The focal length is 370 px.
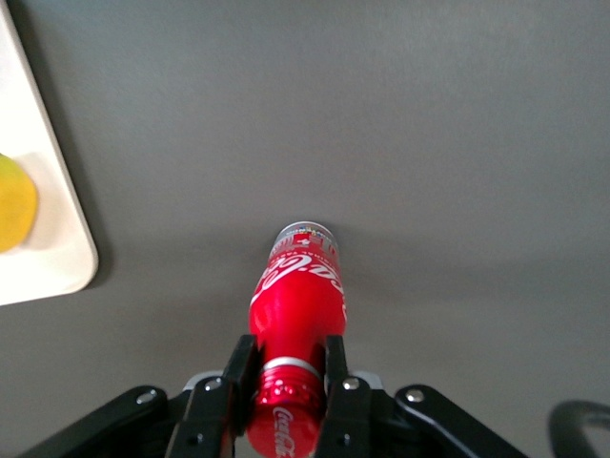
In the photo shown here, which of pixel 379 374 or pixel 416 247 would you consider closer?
pixel 416 247

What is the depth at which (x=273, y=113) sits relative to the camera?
0.278 metres

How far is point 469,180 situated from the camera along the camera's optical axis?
0.925ft

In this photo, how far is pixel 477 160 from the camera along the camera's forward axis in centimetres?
27.8

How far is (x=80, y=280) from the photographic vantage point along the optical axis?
31.8 cm

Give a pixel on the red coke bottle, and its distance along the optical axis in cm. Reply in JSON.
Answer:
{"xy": [297, 296], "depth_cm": 15.9}

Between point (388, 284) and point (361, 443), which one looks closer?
point (361, 443)

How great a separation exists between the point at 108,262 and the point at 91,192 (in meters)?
0.062

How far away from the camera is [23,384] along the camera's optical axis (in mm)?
351

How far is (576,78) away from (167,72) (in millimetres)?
299

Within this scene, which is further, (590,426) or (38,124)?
(590,426)

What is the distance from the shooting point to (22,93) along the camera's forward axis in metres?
0.283

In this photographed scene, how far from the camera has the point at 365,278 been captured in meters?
0.305

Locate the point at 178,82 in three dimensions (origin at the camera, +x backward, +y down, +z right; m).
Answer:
(-0.277, -0.112, -0.099)

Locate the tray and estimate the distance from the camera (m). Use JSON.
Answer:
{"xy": [42, 219], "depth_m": 0.307}

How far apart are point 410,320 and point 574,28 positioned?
0.804 ft

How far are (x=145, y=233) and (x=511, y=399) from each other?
35.1 centimetres

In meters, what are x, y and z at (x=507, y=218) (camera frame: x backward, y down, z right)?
(-0.287, -0.009, 0.156)

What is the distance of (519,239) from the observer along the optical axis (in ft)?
0.952
